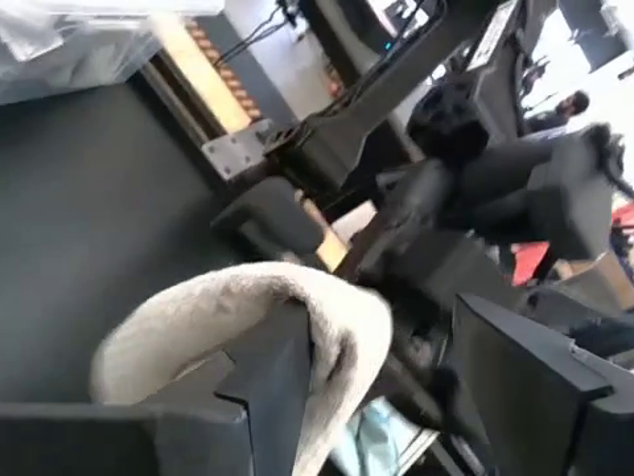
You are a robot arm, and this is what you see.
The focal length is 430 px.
Can you estimate how far the surface at (x=464, y=242) is from the surface at (x=407, y=333) (cm)?
Answer: 5.6 cm
Compute the norm of the vector from the surface at (x=379, y=62) to the surface at (x=141, y=147). Give it in cm.
Answer: 28.1 cm
Would you say the surface at (x=420, y=85) lies more than 63 cm from where the camera is?
Answer: No
Find the distance between the surface at (x=581, y=187) and the camera. Give it in cm.
Answer: 19.6 cm
Which of the surface at (x=141, y=147) or the surface at (x=407, y=333) is the shorter distance from the camera?
Answer: The surface at (x=407, y=333)
Say the depth of the surface at (x=68, y=120). Give it in cm.
Answer: 42.0 cm
Estimate depth: the surface at (x=379, y=62). Give it in cm.
Answer: 48.2 cm
In three-dimensional space, how far apart are the surface at (x=68, y=120) and the surface at (x=420, y=85) (cm)?
Answer: 35.9 cm
